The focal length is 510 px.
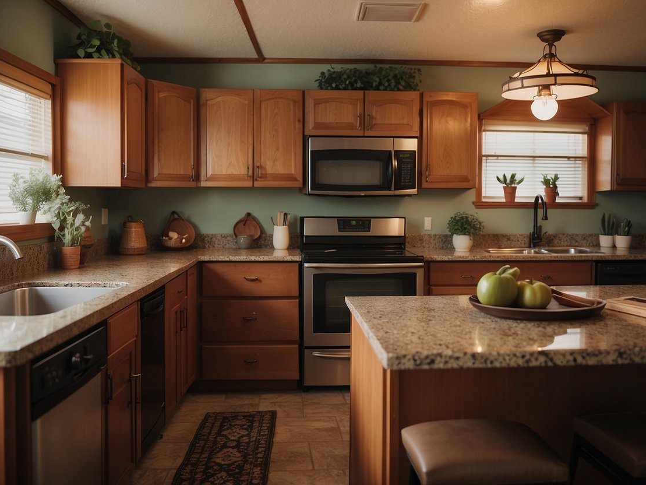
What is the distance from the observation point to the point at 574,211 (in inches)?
162

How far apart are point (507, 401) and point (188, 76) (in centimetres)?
326

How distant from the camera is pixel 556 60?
2.78 m

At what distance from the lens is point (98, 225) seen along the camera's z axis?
3.54m

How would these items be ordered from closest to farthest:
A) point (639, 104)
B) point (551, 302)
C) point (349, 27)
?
1. point (551, 302)
2. point (349, 27)
3. point (639, 104)

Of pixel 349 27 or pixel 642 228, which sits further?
pixel 642 228

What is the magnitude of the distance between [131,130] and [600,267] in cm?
319

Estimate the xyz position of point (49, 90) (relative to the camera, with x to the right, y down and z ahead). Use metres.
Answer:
(-1.51, -0.84, 2.84)

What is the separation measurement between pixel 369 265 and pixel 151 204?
174cm

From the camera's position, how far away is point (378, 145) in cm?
356

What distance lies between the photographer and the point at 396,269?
130 inches

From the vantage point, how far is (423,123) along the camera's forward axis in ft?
11.9

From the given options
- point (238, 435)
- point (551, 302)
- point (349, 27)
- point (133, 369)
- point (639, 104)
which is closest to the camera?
point (551, 302)

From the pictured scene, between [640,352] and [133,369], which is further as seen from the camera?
[133,369]

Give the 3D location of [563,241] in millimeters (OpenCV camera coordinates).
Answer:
(1919, -12, 4091)

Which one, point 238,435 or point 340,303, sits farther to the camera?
point 340,303

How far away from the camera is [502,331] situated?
4.39 ft

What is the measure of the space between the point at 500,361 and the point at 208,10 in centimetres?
259

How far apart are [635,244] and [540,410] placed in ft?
10.5

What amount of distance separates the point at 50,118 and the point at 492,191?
3.12 metres

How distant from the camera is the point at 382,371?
137 cm

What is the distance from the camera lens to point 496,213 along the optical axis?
4.05 meters

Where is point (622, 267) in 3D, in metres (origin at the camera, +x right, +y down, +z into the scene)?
(2.03, 0.17, 3.48)
